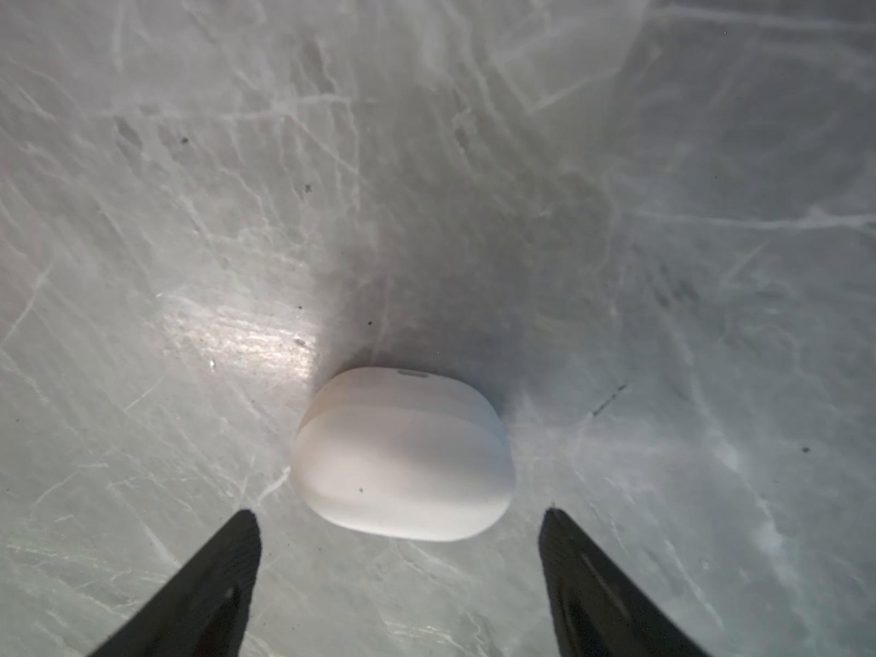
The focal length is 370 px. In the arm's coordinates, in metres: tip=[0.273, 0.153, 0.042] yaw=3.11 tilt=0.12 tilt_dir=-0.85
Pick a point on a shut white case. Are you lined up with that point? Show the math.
Shut white case: pixel (403, 455)
Where the gripper would land: (395, 525)
Error right in the picture ~ 0.001 m
Error up in the picture ~ 0.018 m
Picture right, in the arm's axes = (cos(yaw), sin(yaw)) = (cos(3.11), sin(3.11)) = (-1.000, 0.032)
Picture up, in the arm's axes = (-sin(yaw), cos(yaw)) = (-0.032, -1.000)
Move = error right * picture right + error up * picture up = 0.001 * (-1.000, 0.032) + 0.018 * (-0.032, -1.000) = (-0.002, -0.018) m
New position = tip + move = (0.273, 0.153) + (-0.002, -0.018) = (0.271, 0.135) m
Distance to move = sqrt((-0.002)**2 + (-0.018)**2) = 0.018 m
Lined up (within 0.02 m)? 0.018 < 0.02, so yes
